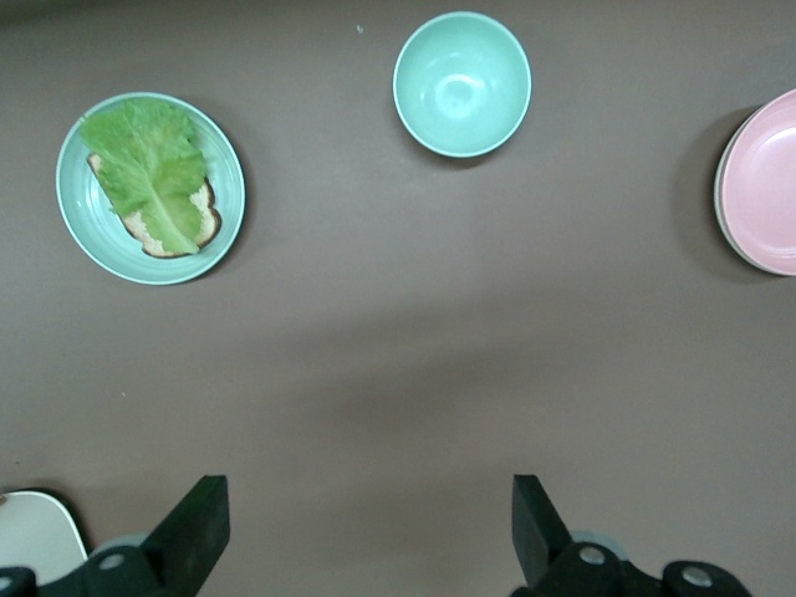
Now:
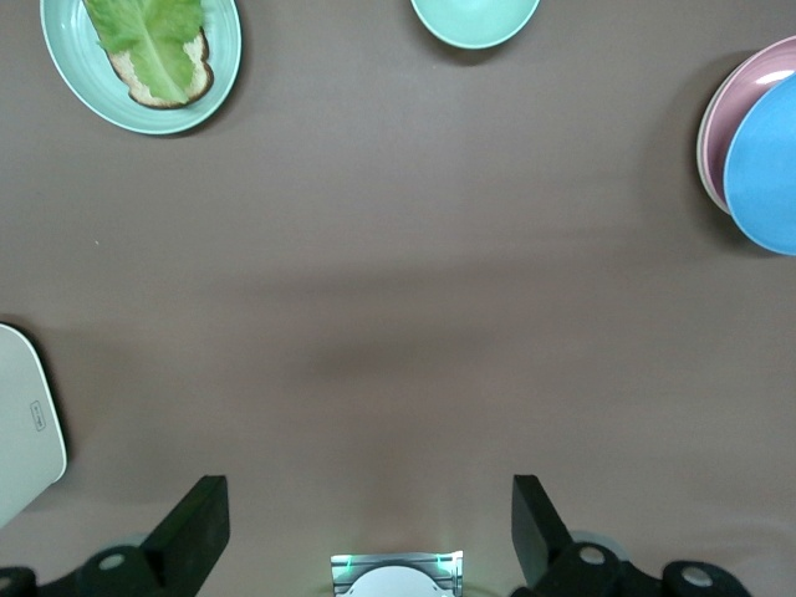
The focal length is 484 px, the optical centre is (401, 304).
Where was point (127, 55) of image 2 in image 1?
[138, 214]
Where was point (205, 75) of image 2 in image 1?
[213, 220]
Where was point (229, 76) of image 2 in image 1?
[236, 217]
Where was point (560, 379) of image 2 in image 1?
[620, 467]
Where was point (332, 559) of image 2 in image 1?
out of view
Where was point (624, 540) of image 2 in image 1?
out of view
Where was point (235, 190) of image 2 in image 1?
[254, 324]
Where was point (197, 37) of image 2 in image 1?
[202, 187]
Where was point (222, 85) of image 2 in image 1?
[230, 226]
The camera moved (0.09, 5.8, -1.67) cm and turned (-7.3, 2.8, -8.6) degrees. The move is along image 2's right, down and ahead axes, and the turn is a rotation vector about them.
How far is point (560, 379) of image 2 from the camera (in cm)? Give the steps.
Same point in image 1: (620, 467)
Lens distortion: small
Corrected for the turn = (620, 467) rotated by (7.3, -2.8, 8.6) degrees = (564, 426)
Shift in y = 426 - 379 = 47 px
Pixels from centre = 426 - 304 = 122 px
Depth = (focal length * move down - pixels from centre * move ahead) / shift = (484 * 5.8 - 122 * (-1.67)) / 47 = (2807.2 - (-203.74)) / 47 = 3010.94 / 47 = 64.1 cm
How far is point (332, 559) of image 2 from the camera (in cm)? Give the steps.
Same point in image 1: out of view, so can't triangulate
Depth by eye ≈ 70.8 cm
